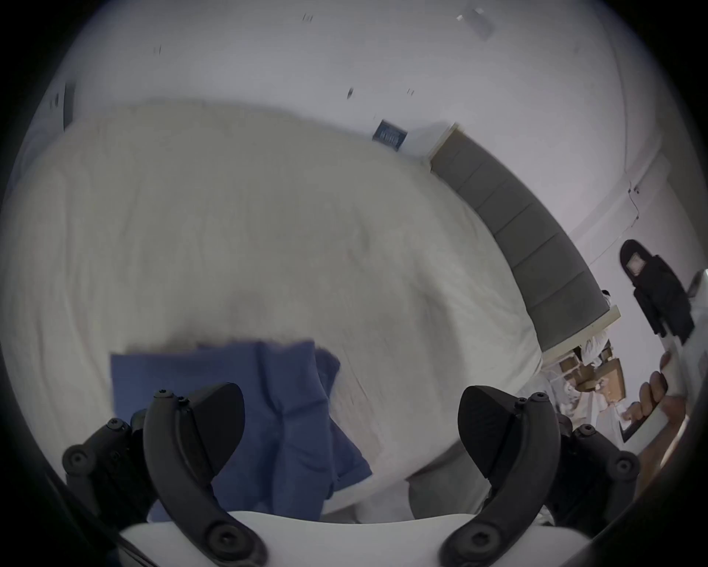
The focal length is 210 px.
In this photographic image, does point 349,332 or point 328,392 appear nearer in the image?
point 328,392

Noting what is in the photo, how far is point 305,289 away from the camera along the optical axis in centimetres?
29.2

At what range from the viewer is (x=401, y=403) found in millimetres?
260

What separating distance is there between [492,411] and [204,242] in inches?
13.60

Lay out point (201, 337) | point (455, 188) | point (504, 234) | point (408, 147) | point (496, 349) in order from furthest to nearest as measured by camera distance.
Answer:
point (408, 147) → point (455, 188) → point (504, 234) → point (496, 349) → point (201, 337)

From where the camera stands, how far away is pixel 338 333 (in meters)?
0.279

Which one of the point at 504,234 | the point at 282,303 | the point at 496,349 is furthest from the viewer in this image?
the point at 504,234

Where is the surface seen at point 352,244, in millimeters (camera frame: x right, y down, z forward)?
(-4, -74, 386)

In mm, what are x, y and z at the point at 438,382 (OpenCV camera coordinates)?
(138, 162, 306)

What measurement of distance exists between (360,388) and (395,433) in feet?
0.266

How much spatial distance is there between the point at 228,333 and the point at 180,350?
6.2 cm

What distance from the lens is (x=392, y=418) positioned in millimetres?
242

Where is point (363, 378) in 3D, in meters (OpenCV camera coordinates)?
(0.012, 0.123, 0.260)

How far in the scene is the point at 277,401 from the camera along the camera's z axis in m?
0.188

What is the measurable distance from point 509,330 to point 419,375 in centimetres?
38.3

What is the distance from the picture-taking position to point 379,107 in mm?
829

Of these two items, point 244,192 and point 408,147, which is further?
point 408,147

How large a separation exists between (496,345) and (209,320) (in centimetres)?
57.7

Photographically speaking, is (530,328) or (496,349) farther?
(530,328)

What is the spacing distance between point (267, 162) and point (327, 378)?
47.7cm

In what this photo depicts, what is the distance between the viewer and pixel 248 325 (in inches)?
8.95

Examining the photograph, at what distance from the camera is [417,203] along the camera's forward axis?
64.8 centimetres

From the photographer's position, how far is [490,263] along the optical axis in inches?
25.18
